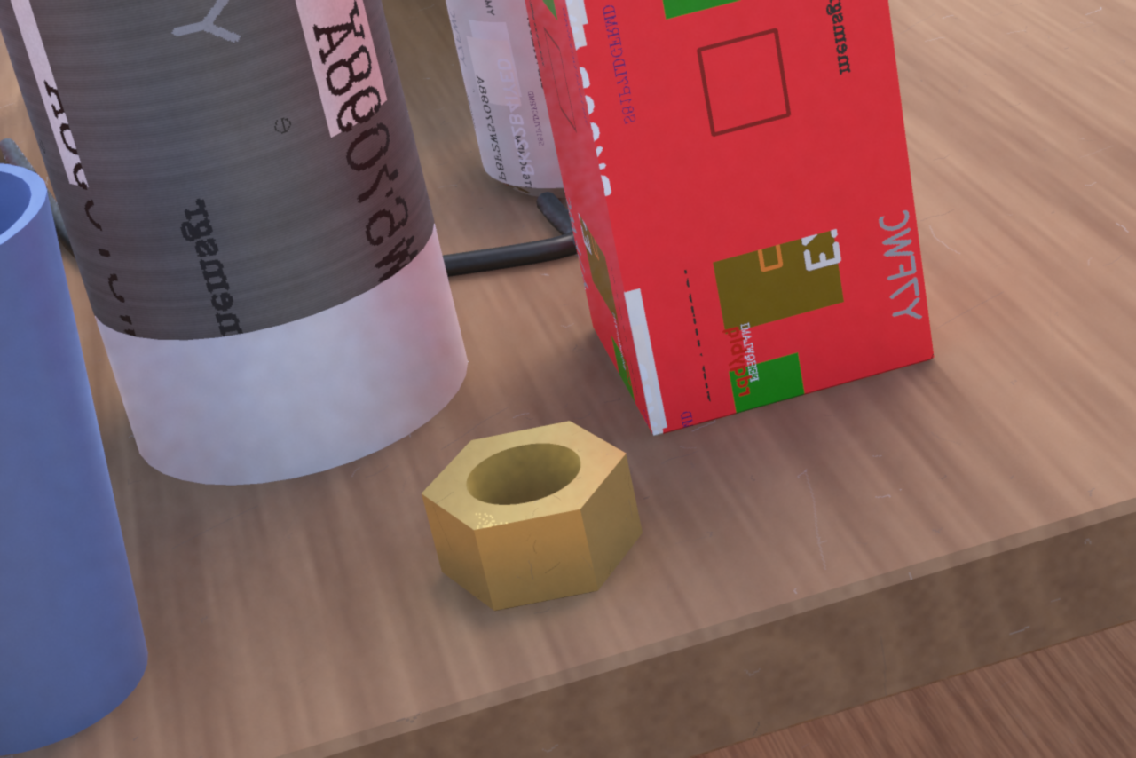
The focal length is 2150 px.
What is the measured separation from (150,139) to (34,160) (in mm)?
305

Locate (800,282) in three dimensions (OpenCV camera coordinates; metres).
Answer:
(0.053, -0.022, 0.492)

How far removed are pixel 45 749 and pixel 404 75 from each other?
38.4 cm

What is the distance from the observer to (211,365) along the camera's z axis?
50.4 centimetres

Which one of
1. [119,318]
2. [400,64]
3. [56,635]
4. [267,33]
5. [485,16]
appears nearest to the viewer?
[56,635]

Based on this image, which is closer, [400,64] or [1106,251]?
[1106,251]

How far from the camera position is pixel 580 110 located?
47.4cm

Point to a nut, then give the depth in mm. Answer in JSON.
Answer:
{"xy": [539, 532], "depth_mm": 440}

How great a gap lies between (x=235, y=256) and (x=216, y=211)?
0.012m

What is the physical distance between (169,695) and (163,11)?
14.6 centimetres

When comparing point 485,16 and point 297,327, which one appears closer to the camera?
point 297,327

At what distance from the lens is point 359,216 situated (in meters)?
0.501

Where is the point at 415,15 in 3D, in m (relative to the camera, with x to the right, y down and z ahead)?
(-0.059, -0.141, 0.831)

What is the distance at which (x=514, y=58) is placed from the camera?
24.24 inches

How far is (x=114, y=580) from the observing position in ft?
1.439

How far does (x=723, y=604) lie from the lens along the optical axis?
1.426 ft

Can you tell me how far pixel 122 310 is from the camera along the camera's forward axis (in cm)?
50.8

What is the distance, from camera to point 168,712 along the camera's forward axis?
17.28 inches
